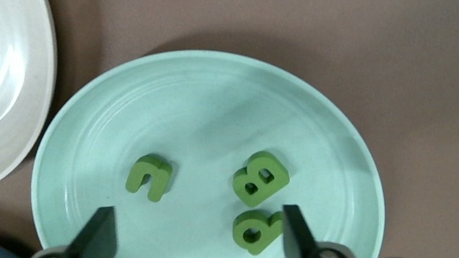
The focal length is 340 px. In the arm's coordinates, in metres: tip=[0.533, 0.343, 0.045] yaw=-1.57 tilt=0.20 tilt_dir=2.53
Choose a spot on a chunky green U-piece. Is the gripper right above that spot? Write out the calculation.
Chunky green U-piece: at (152, 166)
Where the gripper would land: (212, 168)
Error right in the picture ≈ -0.034 m
Error up in the picture ≈ 0.003 m
Picture right, in the arm's axes = (cos(yaw), sin(yaw)) = (cos(-1.57), sin(-1.57)) = (0.001, -1.000)
Picture up, in the arm's axes = (-sin(yaw), cos(yaw)) = (1.000, 0.001)
Move = error right × picture right + error up × picture up = -0.034 × (0.001, -1.000) + 0.003 × (1.000, 0.001) = (0.003, 0.034) m
New position = tip + move = (0.533, 0.343) + (0.003, 0.034) = (0.536, 0.377) m
Length of the move = √(0.003² + 0.034²) = 0.034 m
Lined up (within 0.02 m)? 0.034 ≥ 0.02, so no
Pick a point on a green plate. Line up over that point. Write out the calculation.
Green plate: at (199, 109)
Where the gripper would land: (212, 168)
Error right in the picture ≈ -0.006 m
Error up in the picture ≈ 0.038 m
Picture right, in the arm's axes = (cos(yaw), sin(yaw)) = (cos(-1.57), sin(-1.57)) = (0.001, -1.000)
Picture up, in the arm's axes = (-sin(yaw), cos(yaw)) = (1.000, 0.001)
Move = error right × picture right + error up × picture up = -0.006 × (0.001, -1.000) + 0.038 × (1.000, 0.001) = (0.038, 0.006) m
New position = tip + move = (0.533, 0.343) + (0.038, 0.006) = (0.571, 0.349) m
Length of the move = √(0.038² + 0.006²) = 0.038 m
Lined up before moving (within 0.02 m)? 0.038 ≥ 0.02, so no
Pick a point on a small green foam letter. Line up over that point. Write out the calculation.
Small green foam letter: at (254, 230)
Where the gripper would land: (212, 168)
Error right in the picture ≈ 0.027 m
Error up in the picture ≈ -0.041 m
Picture right, in the arm's axes = (cos(yaw), sin(yaw)) = (cos(-1.57), sin(-1.57)) = (0.001, -1.000)
Picture up, in the arm's axes = (-sin(yaw), cos(yaw)) = (1.000, 0.001)
Move = error right × picture right + error up × picture up = 0.027 × (0.001, -1.000) + (-0.041) × (1.000, 0.001) = (-0.041, -0.027) m
New position = tip + move = (0.533, 0.343) + (-0.041, -0.027) = (0.492, 0.316) m
Length of the move = √((-0.041)² + (-0.027)²) = 0.049 m
Lined up before moving (within 0.02 m)? 0.049 ≥ 0.02, so no
